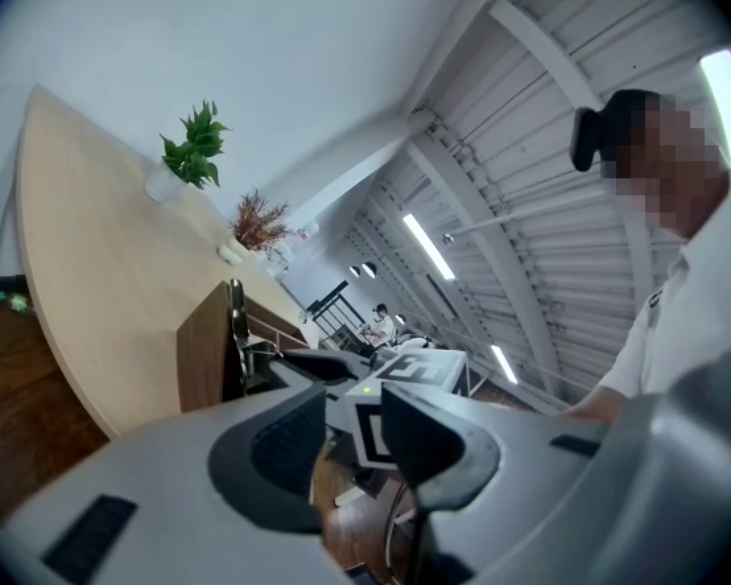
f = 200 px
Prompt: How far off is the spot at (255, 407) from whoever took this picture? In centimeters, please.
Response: 7.5 centimeters.

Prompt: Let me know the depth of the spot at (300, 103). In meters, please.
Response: 0.788 meters.

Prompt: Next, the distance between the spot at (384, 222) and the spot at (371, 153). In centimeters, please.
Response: 244.1 centimeters.

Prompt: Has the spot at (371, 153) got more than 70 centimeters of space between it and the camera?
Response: Yep.

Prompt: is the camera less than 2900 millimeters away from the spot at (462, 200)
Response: Yep.

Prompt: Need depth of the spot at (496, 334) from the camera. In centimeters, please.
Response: 397.8 centimeters.

